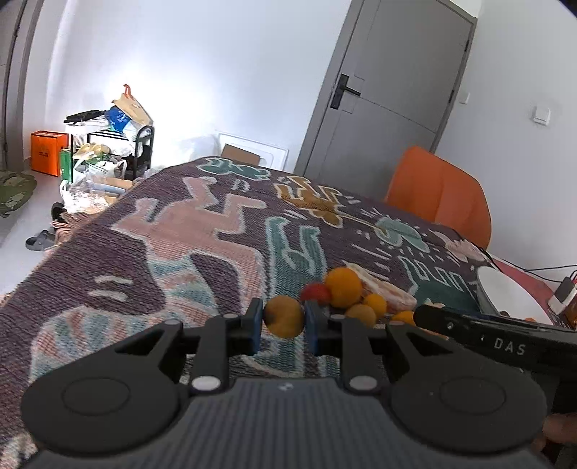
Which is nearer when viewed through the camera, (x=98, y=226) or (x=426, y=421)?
(x=426, y=421)

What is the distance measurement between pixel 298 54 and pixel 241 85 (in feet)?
1.30

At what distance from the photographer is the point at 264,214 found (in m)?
0.34

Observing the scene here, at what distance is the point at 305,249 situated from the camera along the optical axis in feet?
0.98

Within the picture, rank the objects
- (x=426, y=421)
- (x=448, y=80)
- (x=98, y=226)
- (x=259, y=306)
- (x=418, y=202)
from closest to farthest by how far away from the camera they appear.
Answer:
1. (x=426, y=421)
2. (x=259, y=306)
3. (x=98, y=226)
4. (x=418, y=202)
5. (x=448, y=80)

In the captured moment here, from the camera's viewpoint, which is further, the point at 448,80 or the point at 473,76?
the point at 448,80

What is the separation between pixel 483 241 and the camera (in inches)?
29.94

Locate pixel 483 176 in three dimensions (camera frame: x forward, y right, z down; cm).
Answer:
(109.9, 102.2, -34.3)

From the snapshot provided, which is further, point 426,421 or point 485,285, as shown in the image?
point 485,285

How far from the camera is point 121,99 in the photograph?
51.91 inches

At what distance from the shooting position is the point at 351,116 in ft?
4.96

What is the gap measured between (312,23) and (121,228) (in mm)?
1656

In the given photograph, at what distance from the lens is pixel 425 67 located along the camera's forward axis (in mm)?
1298

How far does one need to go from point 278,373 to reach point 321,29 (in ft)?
5.71

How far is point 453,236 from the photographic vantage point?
0.54m

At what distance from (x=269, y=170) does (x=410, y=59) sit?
151.9 cm

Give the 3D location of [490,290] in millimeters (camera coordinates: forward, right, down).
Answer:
(328, 319, 73)

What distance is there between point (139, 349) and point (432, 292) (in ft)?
1.08

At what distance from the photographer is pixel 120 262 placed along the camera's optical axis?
19.4cm

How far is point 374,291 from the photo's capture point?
0.25m

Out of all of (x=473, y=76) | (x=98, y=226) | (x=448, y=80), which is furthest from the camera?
(x=448, y=80)

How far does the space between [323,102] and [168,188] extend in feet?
4.70

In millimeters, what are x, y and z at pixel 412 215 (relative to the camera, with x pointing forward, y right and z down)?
(547, 278, -61)
